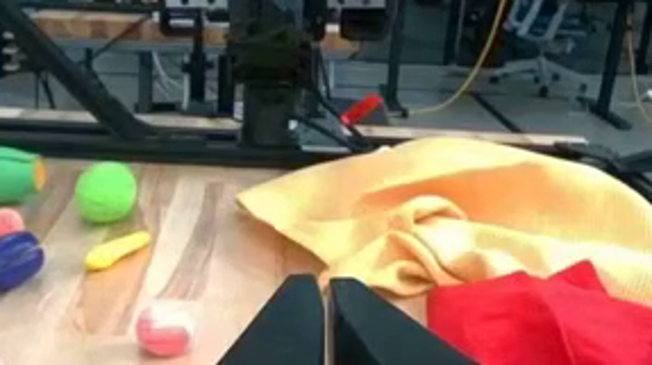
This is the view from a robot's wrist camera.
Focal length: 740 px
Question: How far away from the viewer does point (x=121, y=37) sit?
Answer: around 165.0 centimeters

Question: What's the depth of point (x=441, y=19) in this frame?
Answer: around 467.3 centimeters

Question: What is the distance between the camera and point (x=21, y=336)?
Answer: around 42.0 centimeters

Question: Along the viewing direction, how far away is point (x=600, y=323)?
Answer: around 41.1 centimeters

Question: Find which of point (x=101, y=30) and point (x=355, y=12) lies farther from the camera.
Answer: point (x=101, y=30)

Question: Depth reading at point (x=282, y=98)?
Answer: around 74.1 centimeters

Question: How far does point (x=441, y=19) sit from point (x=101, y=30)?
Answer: around 333.6 centimeters

